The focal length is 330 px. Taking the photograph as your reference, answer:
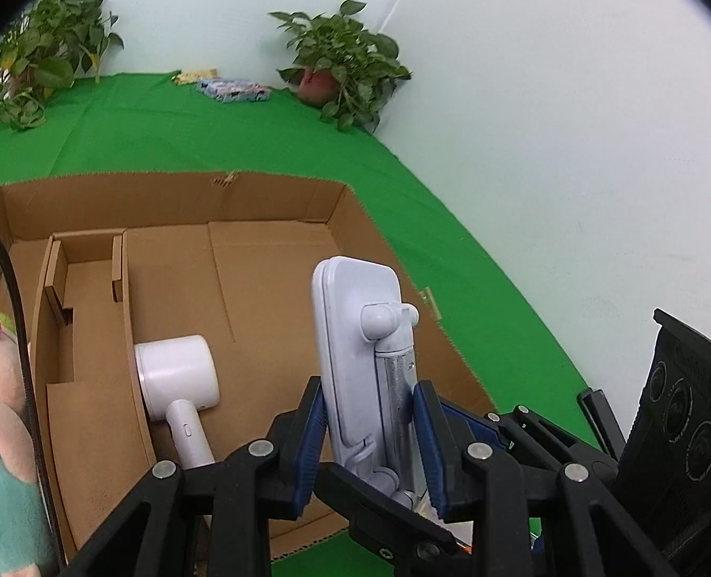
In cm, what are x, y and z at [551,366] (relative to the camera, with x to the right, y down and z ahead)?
(34.1, 13.4, 48.5)

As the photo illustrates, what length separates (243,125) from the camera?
0.589 meters

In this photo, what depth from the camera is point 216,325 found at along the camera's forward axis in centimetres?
27.3

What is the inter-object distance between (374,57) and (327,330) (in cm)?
87.3

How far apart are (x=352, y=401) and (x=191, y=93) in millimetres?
813

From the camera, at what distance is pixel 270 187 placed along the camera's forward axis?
1.160ft

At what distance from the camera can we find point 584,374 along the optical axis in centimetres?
51.0

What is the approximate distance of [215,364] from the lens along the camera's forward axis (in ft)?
0.817

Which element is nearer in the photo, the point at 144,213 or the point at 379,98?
the point at 144,213

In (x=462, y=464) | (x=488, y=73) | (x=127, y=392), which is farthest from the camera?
(x=488, y=73)

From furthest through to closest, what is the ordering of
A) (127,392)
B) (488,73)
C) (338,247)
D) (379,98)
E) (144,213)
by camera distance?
(379,98) → (488,73) → (338,247) → (144,213) → (127,392)

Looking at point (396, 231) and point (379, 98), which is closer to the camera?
point (396, 231)

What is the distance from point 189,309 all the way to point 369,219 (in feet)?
0.733

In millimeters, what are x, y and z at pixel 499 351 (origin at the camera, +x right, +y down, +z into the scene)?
(213, 93, 446)

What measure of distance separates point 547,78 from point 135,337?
791 millimetres

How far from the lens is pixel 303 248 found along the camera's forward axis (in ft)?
1.278

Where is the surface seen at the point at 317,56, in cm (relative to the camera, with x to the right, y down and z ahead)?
(-10.4, -60.5, 69.2)

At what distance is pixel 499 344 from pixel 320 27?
887mm

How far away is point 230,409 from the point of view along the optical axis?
230 millimetres

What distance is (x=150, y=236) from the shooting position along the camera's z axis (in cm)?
29.8

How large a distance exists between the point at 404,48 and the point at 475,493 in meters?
1.031

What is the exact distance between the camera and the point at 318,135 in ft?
2.333

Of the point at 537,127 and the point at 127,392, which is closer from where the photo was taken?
the point at 127,392
